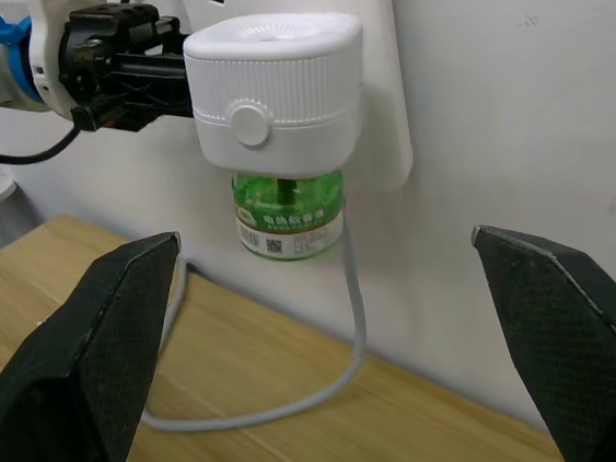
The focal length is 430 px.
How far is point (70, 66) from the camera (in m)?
0.205
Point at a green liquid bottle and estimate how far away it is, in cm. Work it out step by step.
Location: (289, 218)
Opposite edges: (237, 218), (341, 214)
Size in the image = √((341 - 237)² + (218 - 214)²) = 104 px
True size ≈ 4.3 cm
Depth = focal length · true size / size in the image = 430 · 4.3 / 104 = 17.8 cm
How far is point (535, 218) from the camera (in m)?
0.218
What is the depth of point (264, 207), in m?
0.161
